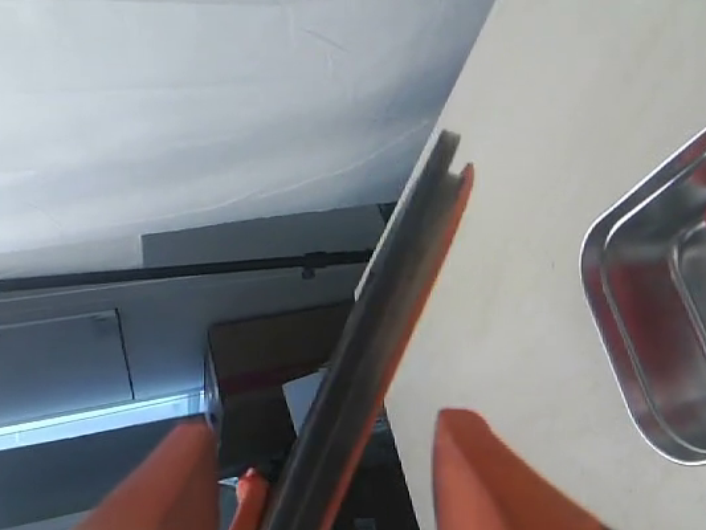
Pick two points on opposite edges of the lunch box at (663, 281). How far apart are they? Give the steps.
Real size ≈ 16.1 cm
Edges: (663, 163), (663, 456)
Size in the image = 456 − 163 = 293 px
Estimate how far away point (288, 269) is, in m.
1.032
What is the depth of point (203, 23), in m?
0.587
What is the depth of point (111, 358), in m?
1.904
